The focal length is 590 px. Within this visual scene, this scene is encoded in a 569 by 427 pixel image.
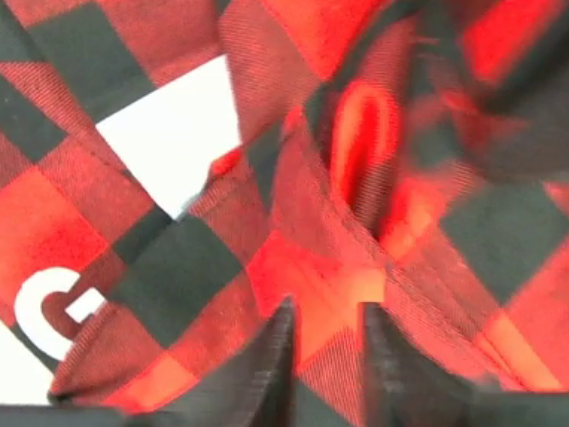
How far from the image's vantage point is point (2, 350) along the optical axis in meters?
0.23

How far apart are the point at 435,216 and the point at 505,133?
1.90 inches

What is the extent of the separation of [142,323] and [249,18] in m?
0.11

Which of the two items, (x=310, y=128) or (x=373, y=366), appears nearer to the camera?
(x=373, y=366)

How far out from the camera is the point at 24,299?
21.2 centimetres

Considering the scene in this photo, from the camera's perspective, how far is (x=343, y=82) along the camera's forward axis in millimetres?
191

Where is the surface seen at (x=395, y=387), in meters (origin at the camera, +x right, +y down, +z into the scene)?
(0.017, 0.027, 0.087)

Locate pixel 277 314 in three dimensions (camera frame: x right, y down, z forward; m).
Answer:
(-0.001, 0.023, 0.133)

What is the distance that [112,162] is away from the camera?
0.21 m

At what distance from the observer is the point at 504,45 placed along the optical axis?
195mm

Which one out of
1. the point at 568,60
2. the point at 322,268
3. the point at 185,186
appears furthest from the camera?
the point at 185,186

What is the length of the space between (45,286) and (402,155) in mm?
133

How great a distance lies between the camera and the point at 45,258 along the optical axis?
213 mm

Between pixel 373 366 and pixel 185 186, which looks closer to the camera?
pixel 373 366

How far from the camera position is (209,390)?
0.292 feet

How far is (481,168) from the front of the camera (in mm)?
166

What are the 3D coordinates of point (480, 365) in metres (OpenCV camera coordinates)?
(0.066, 0.051, 0.189)

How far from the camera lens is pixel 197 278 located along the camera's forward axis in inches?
7.78

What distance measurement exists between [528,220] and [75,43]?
15.7 cm

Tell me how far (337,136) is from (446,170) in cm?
4.1

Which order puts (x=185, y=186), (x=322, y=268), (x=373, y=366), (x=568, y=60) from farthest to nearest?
(x=185, y=186) > (x=322, y=268) > (x=568, y=60) > (x=373, y=366)

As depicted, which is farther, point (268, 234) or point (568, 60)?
point (268, 234)

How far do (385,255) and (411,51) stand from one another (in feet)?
0.22
